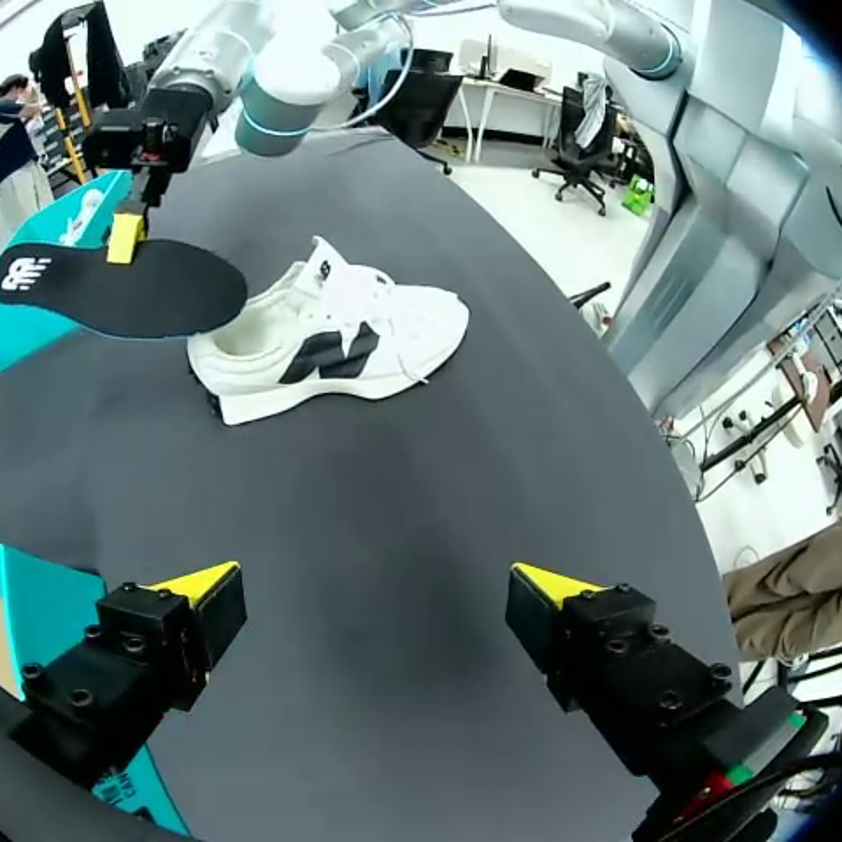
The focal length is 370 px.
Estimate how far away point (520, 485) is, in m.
0.337
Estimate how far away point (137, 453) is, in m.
0.341
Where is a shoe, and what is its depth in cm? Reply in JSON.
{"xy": [335, 328], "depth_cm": 31.3}
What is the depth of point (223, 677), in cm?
24.6
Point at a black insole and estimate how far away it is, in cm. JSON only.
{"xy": [179, 290], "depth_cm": 24.8}
